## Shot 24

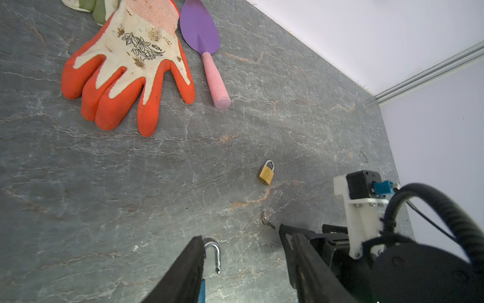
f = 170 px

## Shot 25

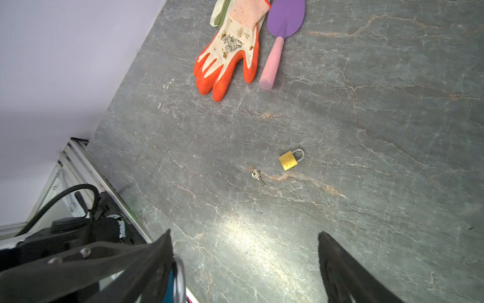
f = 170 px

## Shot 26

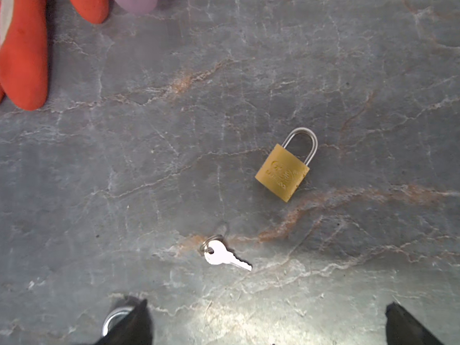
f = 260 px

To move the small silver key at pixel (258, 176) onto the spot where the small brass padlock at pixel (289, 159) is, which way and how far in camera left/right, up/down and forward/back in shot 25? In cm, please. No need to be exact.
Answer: right 5, then up 3, then back 2
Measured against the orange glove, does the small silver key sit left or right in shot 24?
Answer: right
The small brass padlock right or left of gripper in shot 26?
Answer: right
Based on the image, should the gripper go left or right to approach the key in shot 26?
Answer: left
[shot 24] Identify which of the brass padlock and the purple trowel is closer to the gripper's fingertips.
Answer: brass padlock
